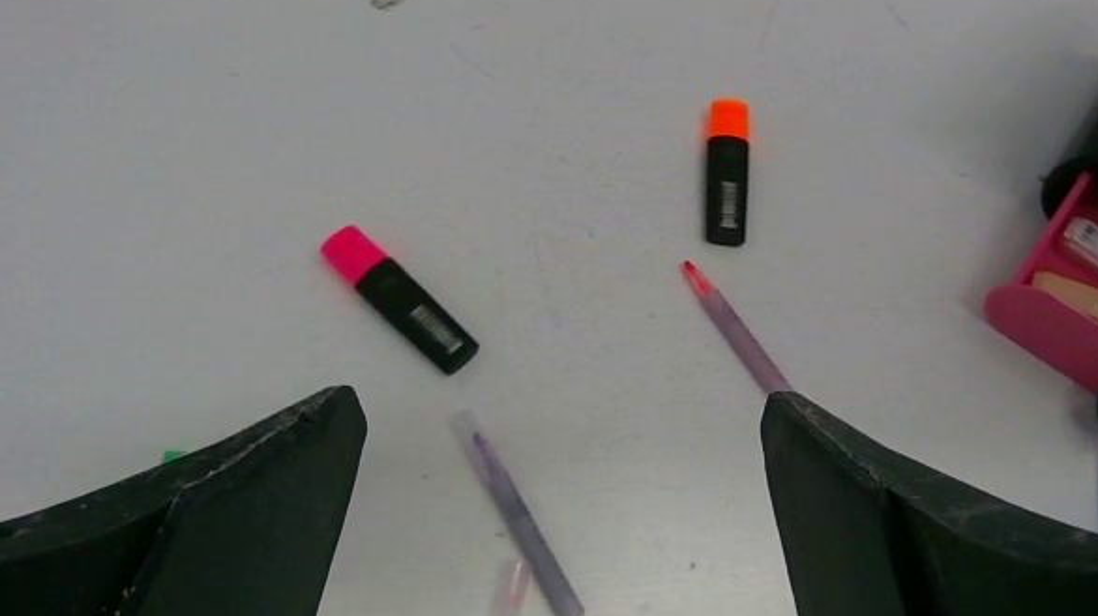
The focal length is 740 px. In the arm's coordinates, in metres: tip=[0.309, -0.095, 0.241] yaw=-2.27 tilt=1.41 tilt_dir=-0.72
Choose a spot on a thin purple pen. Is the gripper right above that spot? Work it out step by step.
Thin purple pen: pixel (519, 519)
Where the gripper would land: (524, 600)
Gap right in the picture ≈ -0.004 m
Gap up in the picture ≈ 0.036 m
Picture right, in the arm's axes = (cos(yaw), sin(yaw)) = (cos(-2.27), sin(-2.27)) = (-0.644, -0.765)
Picture up, in the arm's axes = (-sin(yaw), cos(yaw)) = (0.765, -0.644)
Move = gap right × picture right + gap up × picture up = -0.004 × (-0.644, -0.765) + 0.036 × (0.765, -0.644) = (0.030, -0.020) m
New position = tip + move = (0.309, -0.095) + (0.030, -0.020) = (0.339, -0.115) m
Distance to move = √(0.030² + (-0.020)²) = 0.036 m
Lined up (within 0.02 m)? 0.036 ≥ 0.02, so no
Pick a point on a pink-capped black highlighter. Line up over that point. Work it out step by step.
Pink-capped black highlighter: pixel (398, 298)
Where the gripper would land: (524, 600)
Gap right in the picture ≈ -0.075 m
Gap up in the picture ≈ 0.150 m
Picture right, in the arm's axes = (cos(yaw), sin(yaw)) = (cos(-2.27), sin(-2.27)) = (-0.644, -0.765)
Picture up, in the arm's axes = (-sin(yaw), cos(yaw)) = (0.765, -0.644)
Move = gap right × picture right + gap up × picture up = -0.075 × (-0.644, -0.765) + 0.150 × (0.765, -0.644) = (0.163, -0.039) m
New position = tip + move = (0.309, -0.095) + (0.163, -0.039) = (0.472, -0.134) m
Distance to move = √(0.163² + (-0.039)²) = 0.168 m
Already lined up (within 0.02 m)? 0.168 ≥ 0.02, so no
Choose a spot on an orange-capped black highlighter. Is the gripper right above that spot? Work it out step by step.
Orange-capped black highlighter: pixel (726, 173)
Where the gripper would land: (524, 600)
Gap right in the picture ≈ 0.112 m
Gap up in the picture ≈ 0.248 m
Picture right, in the arm's axes = (cos(yaw), sin(yaw)) = (cos(-2.27), sin(-2.27)) = (-0.644, -0.765)
Picture up, in the arm's axes = (-sin(yaw), cos(yaw)) = (0.765, -0.644)
Move = gap right × picture right + gap up × picture up = 0.112 × (-0.644, -0.765) + 0.248 × (0.765, -0.644) = (0.118, -0.245) m
New position = tip + move = (0.309, -0.095) + (0.118, -0.245) = (0.427, -0.340) m
Distance to move = √(0.118² + (-0.245)²) = 0.272 m
Lined up (within 0.02 m)? 0.272 ≥ 0.02, so no
